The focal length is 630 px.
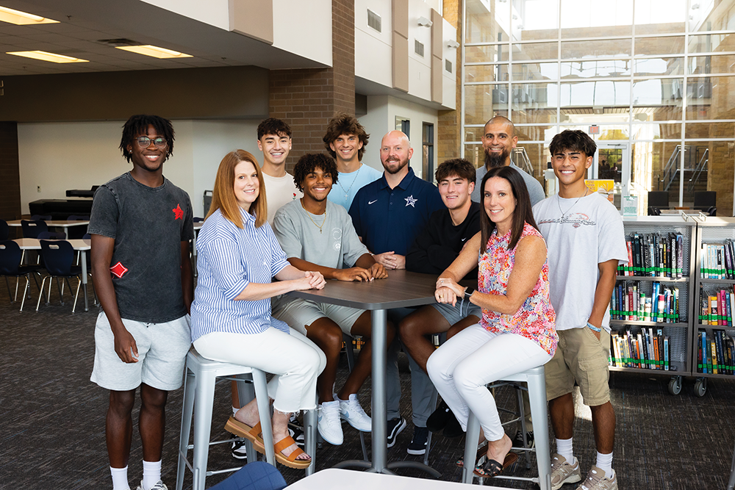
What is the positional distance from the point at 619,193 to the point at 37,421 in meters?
12.5

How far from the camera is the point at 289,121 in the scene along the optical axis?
895 cm

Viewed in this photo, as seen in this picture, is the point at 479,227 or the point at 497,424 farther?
the point at 479,227

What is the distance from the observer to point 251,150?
450 inches

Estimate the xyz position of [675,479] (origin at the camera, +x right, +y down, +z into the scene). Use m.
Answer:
(1.50, 1.15, 3.06)

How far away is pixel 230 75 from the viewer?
32.8 ft

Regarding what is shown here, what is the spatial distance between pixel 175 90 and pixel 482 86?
8.37 meters

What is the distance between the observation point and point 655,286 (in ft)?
14.6

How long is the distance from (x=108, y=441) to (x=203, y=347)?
0.65 m

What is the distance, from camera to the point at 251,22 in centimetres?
685

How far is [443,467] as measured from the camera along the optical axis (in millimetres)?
3227

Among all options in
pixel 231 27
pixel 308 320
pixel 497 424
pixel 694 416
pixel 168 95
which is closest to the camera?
pixel 497 424

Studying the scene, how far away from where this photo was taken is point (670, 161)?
14148mm

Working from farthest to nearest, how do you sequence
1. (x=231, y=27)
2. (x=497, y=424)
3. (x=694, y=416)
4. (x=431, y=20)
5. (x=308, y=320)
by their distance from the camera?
(x=431, y=20) → (x=231, y=27) → (x=694, y=416) → (x=308, y=320) → (x=497, y=424)

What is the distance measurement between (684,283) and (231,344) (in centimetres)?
342

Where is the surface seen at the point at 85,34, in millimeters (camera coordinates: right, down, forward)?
(-3366, -2519, 7473)

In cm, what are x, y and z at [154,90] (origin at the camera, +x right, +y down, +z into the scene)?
(-356, -259, 1048)

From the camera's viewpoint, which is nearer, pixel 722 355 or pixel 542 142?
pixel 722 355

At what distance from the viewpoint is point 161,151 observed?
264cm

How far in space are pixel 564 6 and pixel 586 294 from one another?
13.8m

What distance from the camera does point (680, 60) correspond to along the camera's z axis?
1409 cm

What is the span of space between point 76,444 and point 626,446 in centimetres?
308

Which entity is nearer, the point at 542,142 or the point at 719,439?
the point at 719,439
